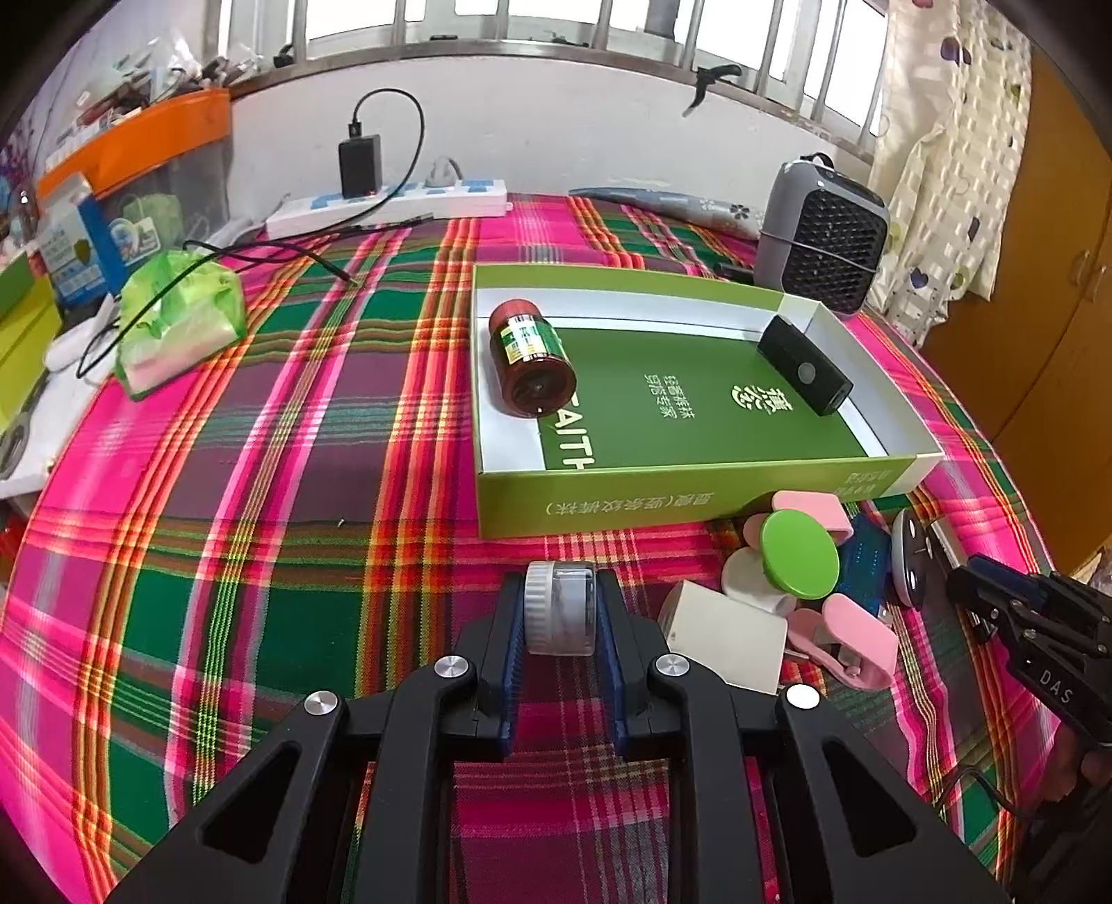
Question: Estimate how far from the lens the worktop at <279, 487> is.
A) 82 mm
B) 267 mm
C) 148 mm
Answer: C

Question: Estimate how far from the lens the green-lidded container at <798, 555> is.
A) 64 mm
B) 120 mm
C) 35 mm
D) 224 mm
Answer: B

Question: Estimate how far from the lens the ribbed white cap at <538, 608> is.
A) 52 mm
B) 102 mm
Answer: B

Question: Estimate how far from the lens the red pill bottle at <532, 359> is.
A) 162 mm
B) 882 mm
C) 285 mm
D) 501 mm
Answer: A

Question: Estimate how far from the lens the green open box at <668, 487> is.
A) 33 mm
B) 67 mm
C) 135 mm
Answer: C

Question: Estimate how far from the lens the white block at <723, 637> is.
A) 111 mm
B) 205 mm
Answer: A

